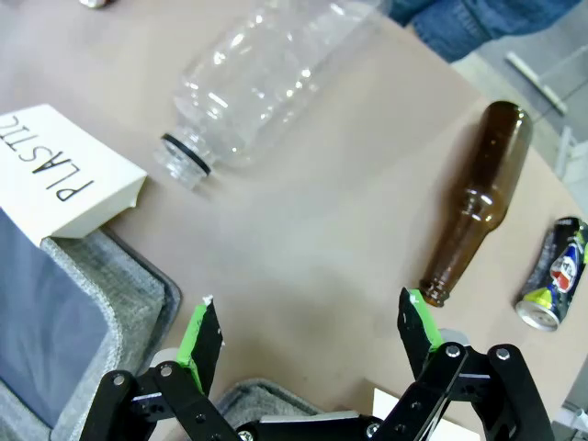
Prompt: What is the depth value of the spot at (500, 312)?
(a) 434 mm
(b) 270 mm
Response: b

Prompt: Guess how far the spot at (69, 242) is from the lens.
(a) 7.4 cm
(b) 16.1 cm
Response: b

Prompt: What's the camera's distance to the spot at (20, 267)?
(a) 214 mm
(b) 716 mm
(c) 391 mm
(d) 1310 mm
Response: a

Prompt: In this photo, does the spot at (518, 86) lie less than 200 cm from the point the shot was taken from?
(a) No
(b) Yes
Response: b

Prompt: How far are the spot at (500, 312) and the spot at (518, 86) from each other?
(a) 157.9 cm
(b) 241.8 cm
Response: a

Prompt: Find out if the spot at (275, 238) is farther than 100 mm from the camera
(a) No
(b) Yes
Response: b

